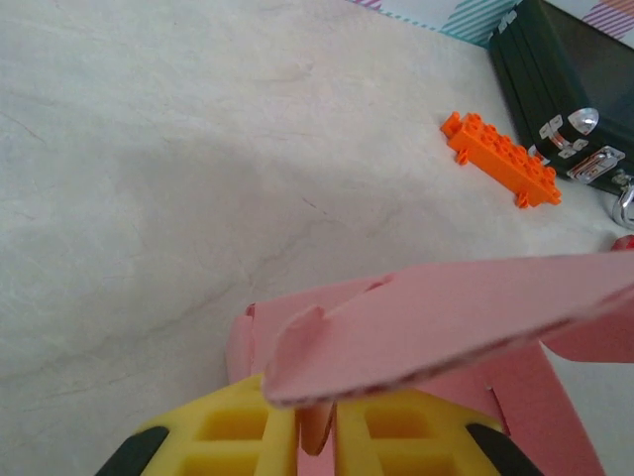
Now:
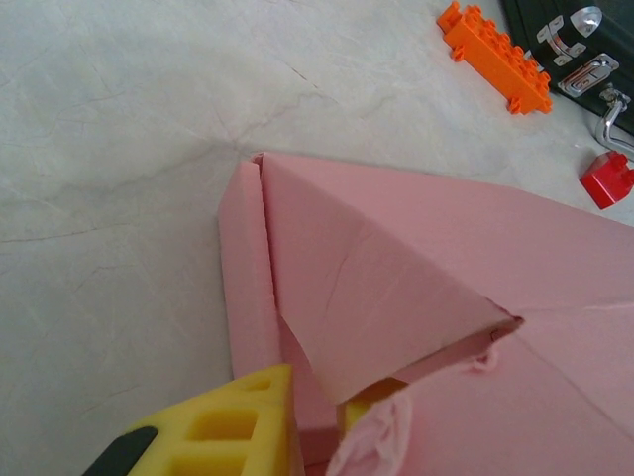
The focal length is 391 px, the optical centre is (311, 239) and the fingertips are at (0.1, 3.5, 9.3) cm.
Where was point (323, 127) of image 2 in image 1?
[331, 251]
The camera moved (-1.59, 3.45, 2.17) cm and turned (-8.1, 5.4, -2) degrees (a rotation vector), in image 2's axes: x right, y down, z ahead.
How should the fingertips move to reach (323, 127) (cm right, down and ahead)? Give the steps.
Match in image 1: (331, 251)
Lens distortion: small
Without the rotation = (331, 251) rotated by (8.1, -5.4, 2) degrees = (295, 196)
Parallax in y = 196 − 127 = 69 px
Pixels from centre = 196 − 239 = -43 px
Depth = (focal length × move down − pixels from centre × move ahead) ÷ parallax = (391 × 3.45 − (-43) × 2.17) ÷ 69 = (1348.95 − (-93.31)) ÷ 69 = 1442.26 ÷ 69 = 20.9 cm
Right of the camera = (x − centre x) × depth ÷ focal length = (323 − 311) × 20.9 ÷ 391 = 0.6 cm
Down from the camera = (y − centre y) × depth ÷ focal length = (127 − 239) × 20.9 ÷ 391 = -6.0 cm
From the fingertips = (right, down, depth) − fingertips = (0.6, -6.0, 20.9) − (0.1, 3.5, 9.3) = (0.5, -9.5, 11.6) cm
Between the fingers? no
